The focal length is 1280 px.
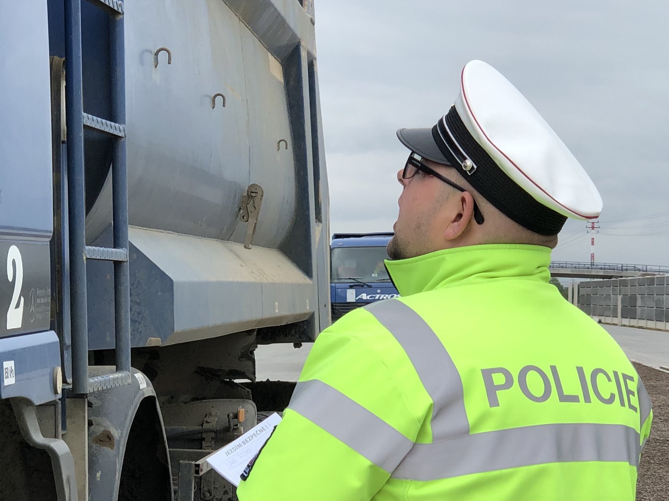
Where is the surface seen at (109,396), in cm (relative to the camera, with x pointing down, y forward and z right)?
(38, 330, -59)

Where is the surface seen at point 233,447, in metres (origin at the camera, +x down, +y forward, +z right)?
(0.37, 2.38, -0.19)

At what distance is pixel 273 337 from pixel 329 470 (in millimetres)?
5354

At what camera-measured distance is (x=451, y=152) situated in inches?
83.6

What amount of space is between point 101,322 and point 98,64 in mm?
706

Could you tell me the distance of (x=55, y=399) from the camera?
2752 millimetres

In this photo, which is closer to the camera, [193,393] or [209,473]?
[209,473]

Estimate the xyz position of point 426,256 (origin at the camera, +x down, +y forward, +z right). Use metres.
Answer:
(0.01, 2.12, 0.15)

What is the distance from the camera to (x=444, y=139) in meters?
2.14

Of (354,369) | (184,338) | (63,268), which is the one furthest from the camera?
(184,338)

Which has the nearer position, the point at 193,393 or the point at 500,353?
the point at 500,353

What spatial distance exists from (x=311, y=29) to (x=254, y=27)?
1507 millimetres

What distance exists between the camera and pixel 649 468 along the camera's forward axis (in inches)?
504

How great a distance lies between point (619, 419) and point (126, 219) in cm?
172

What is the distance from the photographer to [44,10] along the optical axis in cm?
276

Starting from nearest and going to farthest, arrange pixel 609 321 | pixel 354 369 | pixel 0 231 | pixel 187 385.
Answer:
pixel 354 369, pixel 0 231, pixel 187 385, pixel 609 321

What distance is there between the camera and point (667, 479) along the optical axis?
12.1 meters

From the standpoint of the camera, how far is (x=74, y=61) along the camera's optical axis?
298 centimetres

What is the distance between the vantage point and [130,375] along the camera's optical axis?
136 inches

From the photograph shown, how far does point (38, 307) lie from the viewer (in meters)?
2.69

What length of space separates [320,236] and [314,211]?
373 mm

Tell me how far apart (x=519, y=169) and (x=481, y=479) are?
50 centimetres

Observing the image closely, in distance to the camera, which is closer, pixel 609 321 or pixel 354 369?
pixel 354 369
